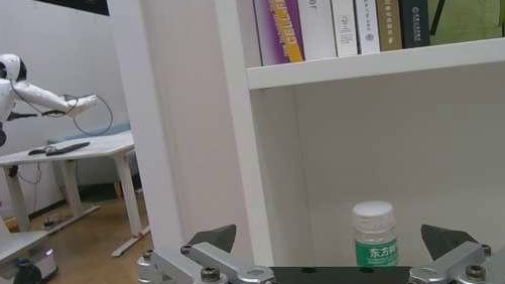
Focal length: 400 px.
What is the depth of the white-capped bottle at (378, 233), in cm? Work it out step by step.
Real span ≈ 3.9 cm
Edges: (354, 235), (396, 232)
Span in pixels = √((396 - 354)² + (235 - 232)²) = 42 px
Depth = focal length × real span / span in pixels = 400 × 3.9 / 42 = 37.1 cm
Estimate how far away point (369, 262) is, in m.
0.369
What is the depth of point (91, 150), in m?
2.905
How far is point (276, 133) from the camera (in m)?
0.430
